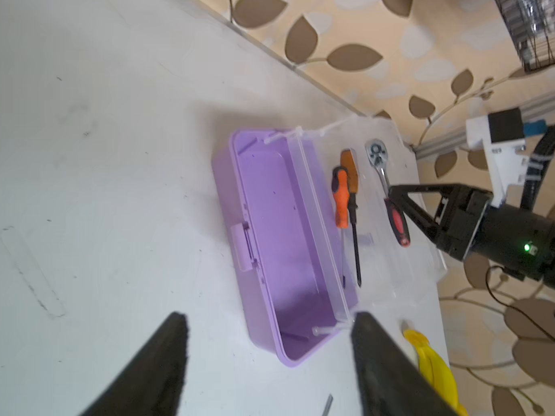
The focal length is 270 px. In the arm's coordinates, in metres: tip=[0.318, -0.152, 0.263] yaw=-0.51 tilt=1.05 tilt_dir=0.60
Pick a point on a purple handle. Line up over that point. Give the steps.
Purple handle: pixel (241, 252)
Where the gripper would land: (117, 316)
Gap right in the image: about 0.098 m
Gap up in the image: about 0.058 m
Image right, in the arm's axes = (cos(yaw), sin(yaw)) = (cos(-0.51), sin(-0.51)) = (0.873, -0.488)
Image up, in the arm's axes = (-sin(yaw), cos(yaw)) = (0.488, 0.873)
Move = gap right * image right + gap up * image up = 0.098 * (0.873, -0.488) + 0.058 * (0.488, 0.873) = (0.114, 0.003) m
Goal = tip + move = (0.318, -0.152) + (0.114, 0.003) = (0.432, -0.149) m
Distance to move = sqrt(0.114^2 + 0.003^2) = 0.114 m
Lined up to begin with (within 0.02 m)? 0.114 >= 0.02, so no
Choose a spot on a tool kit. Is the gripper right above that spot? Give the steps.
Tool kit: pixel (276, 176)
Where the gripper would land: (117, 316)
Gap right in the image: about 0.200 m
Gap up in the image: about 0.192 m
Image right, in the arm's axes = (cos(yaw), sin(yaw)) = (cos(-0.51), sin(-0.51)) = (0.873, -0.488)
Image up, in the arm's axes = (-sin(yaw), cos(yaw)) = (0.488, 0.873)
Move = gap right * image right + gap up * image up = 0.200 * (0.873, -0.488) + 0.192 * (0.488, 0.873) = (0.268, 0.070) m
Goal = tip + move = (0.318, -0.152) + (0.268, 0.070) = (0.586, -0.082) m
Distance to move = sqrt(0.268^2 + 0.070^2) = 0.277 m
Lined up (within 0.02 m)? 0.277 >= 0.02, so no
